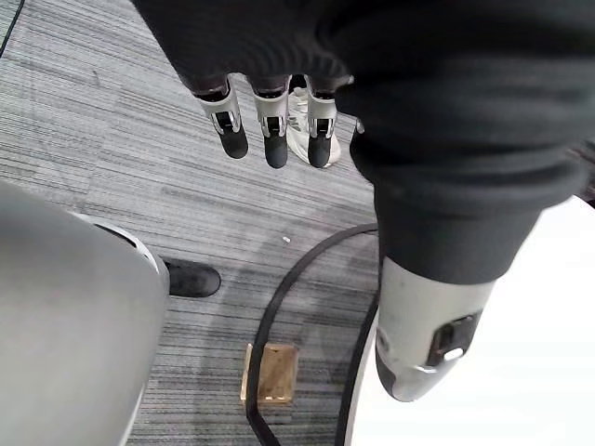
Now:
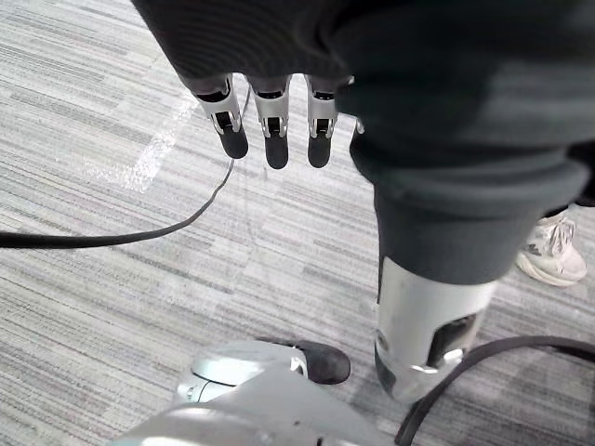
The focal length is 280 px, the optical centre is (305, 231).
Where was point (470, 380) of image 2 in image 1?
[320, 265]
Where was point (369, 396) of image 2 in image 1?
[238, 294]
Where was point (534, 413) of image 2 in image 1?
[365, 281]
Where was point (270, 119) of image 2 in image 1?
on the gripper
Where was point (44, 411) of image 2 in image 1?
out of view
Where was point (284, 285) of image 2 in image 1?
[141, 208]
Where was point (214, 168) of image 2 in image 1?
[21, 73]
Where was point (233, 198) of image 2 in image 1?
[55, 111]
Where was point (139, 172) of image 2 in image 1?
out of view
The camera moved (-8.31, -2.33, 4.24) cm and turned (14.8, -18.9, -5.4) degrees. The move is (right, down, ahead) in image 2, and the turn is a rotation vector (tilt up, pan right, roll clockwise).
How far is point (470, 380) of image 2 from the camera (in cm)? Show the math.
Same point in image 1: (320, 265)
Lens distortion: small
With the camera's turn undone = (320, 265) rotated by (-14.8, 18.9, 5.4) degrees = (415, 355)
Disparity in x = 415 - 470 = -55 px
Pixels from centre = 415 - 305 = 110 px
Depth = (focal length * move right - pixels from centre * move ahead) / disparity = (280 * (-8.31) - 110 * 4.24) / (-55) = (-2326.8 - 466.4) / (-55) = -2793.2 / (-55) = 50.8 cm
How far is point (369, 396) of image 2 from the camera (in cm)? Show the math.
Same point in image 1: (238, 294)
Lens distortion: small
With the camera's turn undone = (238, 294) rotated by (-14.8, 18.9, 5.4) degrees = (321, 371)
Disparity in x = 321 - 369 = -48 px
Pixels from centre = 321 - 305 = 16 px
Depth = (focal length * move right - pixels from centre * move ahead) / disparity = (280 * (-8.31) - 16 * 4.24) / (-48) = (-2326.8 - 67.84) / (-48) = -2394.64 / (-48) = 49.9 cm
